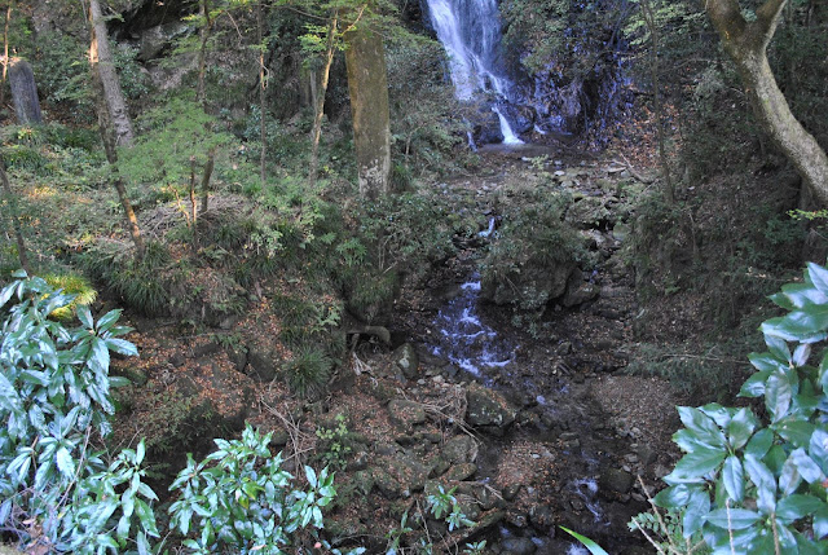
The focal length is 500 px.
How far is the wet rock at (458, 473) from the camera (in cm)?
572.3
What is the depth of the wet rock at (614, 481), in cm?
571.9
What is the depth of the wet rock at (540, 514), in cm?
530.9
